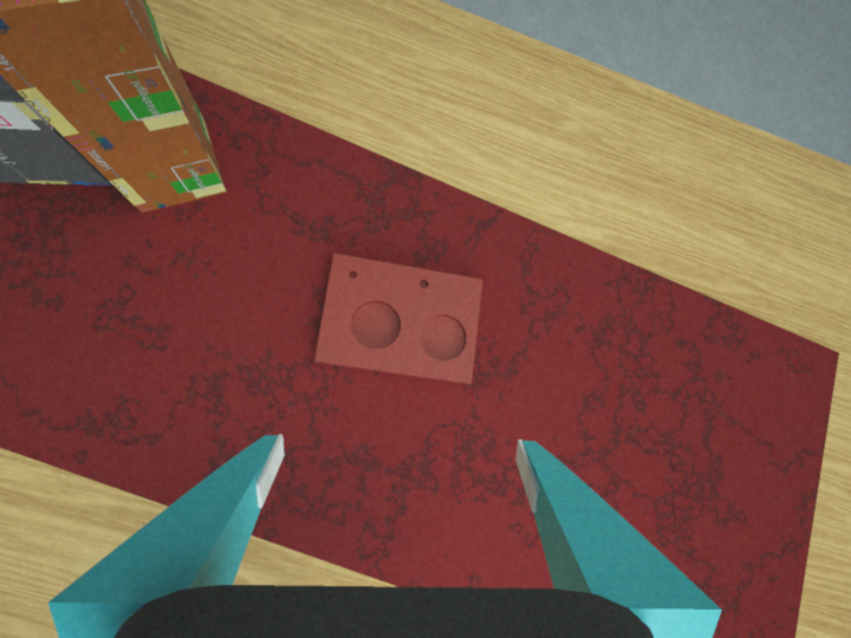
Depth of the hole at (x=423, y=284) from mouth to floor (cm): 0.6 centimetres
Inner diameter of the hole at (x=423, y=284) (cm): 0.6 centimetres
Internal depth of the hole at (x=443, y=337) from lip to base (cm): 0.6 centimetres
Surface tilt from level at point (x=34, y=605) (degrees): 0 degrees
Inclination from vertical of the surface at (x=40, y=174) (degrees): 0 degrees
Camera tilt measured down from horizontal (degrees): 76 degrees
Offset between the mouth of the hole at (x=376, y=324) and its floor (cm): 0.8 centimetres
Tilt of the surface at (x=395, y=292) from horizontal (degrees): 0 degrees
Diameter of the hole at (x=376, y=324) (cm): 3.2 centimetres
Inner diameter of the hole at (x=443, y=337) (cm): 3.1 centimetres
